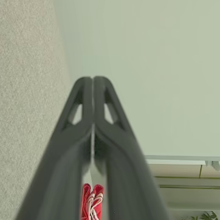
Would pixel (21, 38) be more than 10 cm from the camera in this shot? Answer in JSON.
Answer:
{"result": true}
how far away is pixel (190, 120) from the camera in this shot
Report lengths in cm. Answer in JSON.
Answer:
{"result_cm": 95.8}
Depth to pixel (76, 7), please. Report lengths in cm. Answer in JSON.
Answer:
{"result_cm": 73.2}
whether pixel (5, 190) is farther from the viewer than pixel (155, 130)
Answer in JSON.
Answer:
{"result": false}
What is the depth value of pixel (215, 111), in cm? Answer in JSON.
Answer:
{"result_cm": 92.6}
